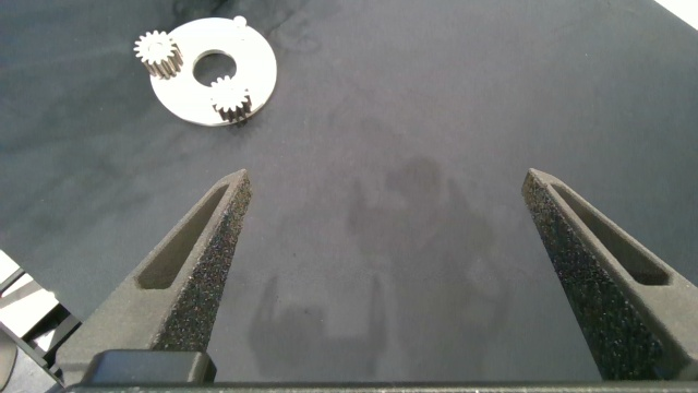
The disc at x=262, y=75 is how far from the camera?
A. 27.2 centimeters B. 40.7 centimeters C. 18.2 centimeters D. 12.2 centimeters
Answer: B.
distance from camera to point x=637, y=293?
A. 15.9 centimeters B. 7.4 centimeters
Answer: B.
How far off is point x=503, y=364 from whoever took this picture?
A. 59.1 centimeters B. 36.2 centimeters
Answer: B.
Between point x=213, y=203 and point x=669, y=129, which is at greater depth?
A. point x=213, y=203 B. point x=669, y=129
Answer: B.
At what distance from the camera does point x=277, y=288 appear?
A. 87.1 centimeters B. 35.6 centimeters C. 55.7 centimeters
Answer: B.
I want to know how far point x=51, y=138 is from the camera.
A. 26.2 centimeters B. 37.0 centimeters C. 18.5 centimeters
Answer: B.
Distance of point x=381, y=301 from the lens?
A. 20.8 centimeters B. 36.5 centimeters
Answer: B.
